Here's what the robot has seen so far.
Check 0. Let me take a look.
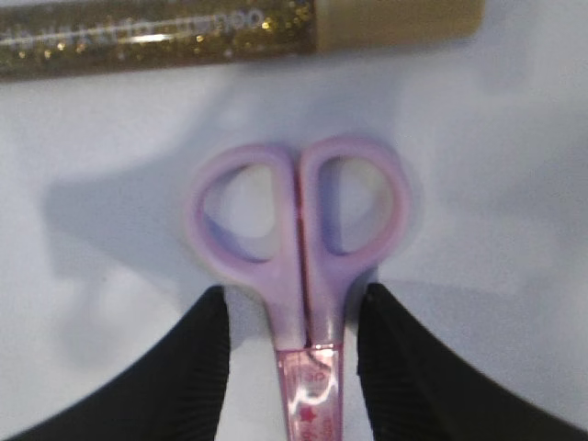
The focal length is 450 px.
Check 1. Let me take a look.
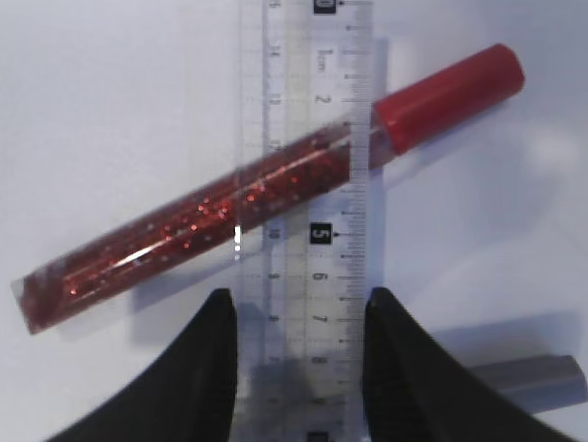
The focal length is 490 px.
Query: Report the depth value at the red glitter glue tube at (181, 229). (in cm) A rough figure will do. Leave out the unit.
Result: 12
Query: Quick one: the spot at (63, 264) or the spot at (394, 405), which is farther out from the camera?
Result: spot at (63, 264)
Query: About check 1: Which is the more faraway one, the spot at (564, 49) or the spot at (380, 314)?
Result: spot at (564, 49)
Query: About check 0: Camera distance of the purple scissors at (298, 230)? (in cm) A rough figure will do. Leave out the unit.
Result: 11
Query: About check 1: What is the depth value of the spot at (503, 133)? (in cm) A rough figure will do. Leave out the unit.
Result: 13
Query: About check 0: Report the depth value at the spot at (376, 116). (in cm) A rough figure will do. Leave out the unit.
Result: 10
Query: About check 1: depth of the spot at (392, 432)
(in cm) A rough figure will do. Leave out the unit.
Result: 9
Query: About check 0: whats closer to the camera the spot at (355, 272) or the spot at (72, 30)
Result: spot at (72, 30)
